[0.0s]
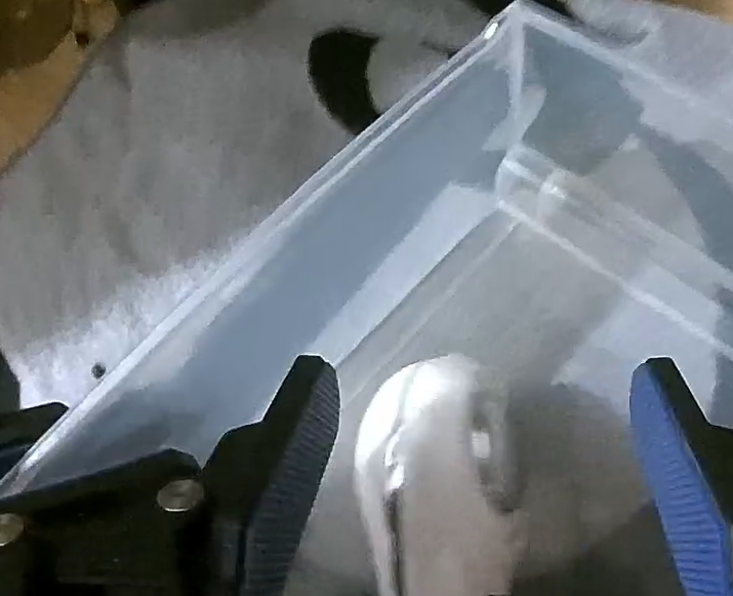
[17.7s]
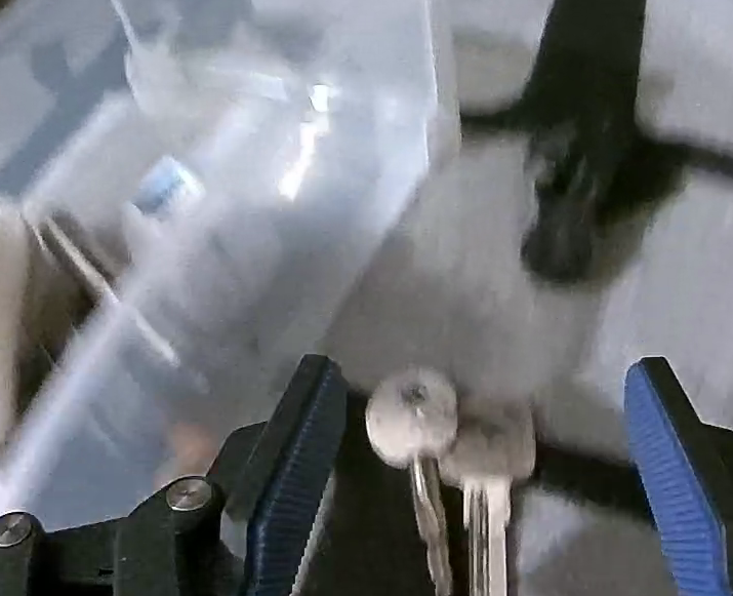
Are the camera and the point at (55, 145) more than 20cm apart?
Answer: Yes.
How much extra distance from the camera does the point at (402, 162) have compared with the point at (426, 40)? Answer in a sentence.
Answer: The point at (402, 162) sits 3.5cm further back.
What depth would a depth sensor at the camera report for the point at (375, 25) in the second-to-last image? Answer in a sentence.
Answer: The point at (375, 25) in the second-to-last image sits about 26.9cm away.
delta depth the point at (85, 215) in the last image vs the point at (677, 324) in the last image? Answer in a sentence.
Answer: The gap is 7.2cm.
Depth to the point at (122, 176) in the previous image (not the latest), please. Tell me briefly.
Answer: 25.7cm.
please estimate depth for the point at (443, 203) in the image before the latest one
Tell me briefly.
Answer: Roughly 22.4cm.
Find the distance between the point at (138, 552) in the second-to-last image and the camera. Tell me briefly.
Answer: Looks like 7.4cm.
